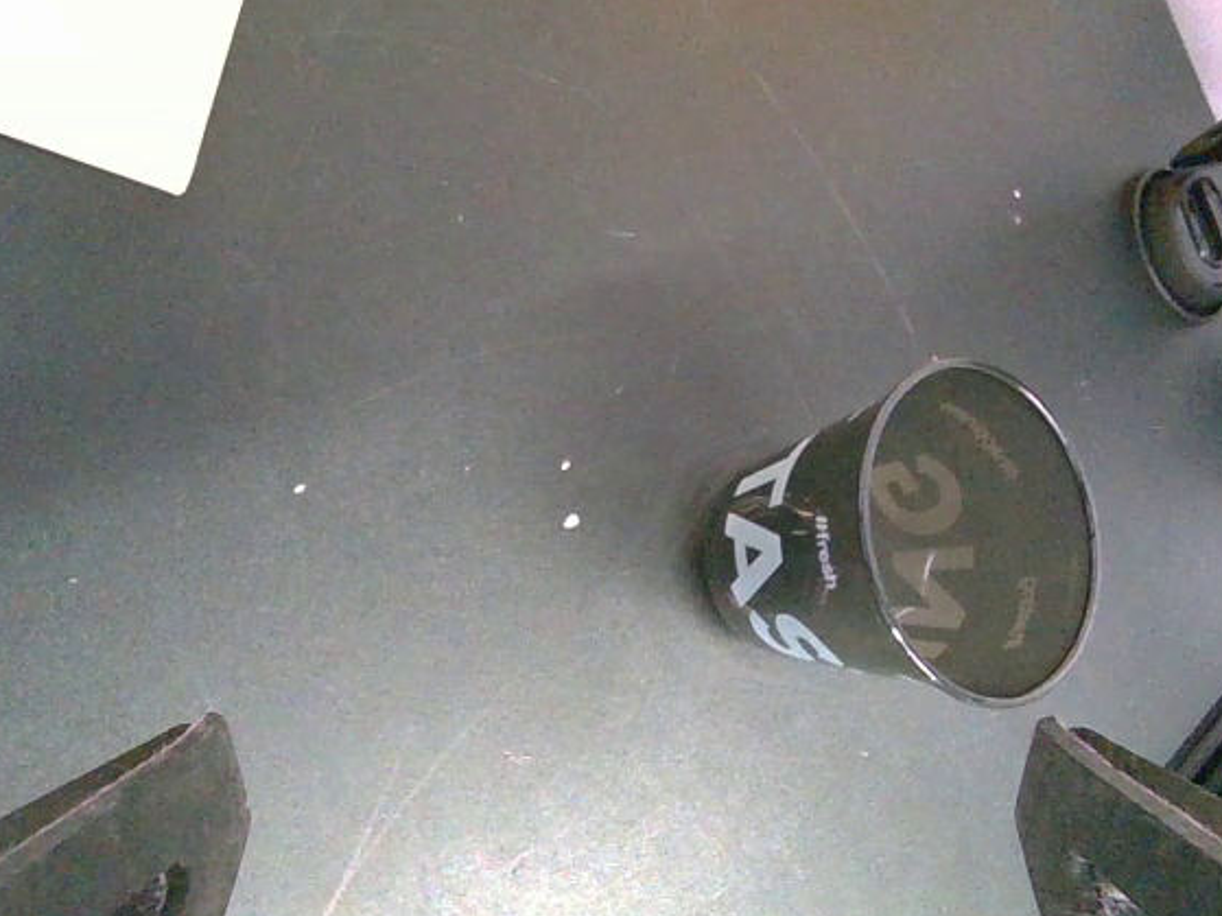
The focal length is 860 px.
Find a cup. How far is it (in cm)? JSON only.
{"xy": [917, 541], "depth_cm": 28.1}
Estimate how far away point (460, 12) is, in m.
0.28
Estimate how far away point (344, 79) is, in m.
0.25
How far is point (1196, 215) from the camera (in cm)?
45.1
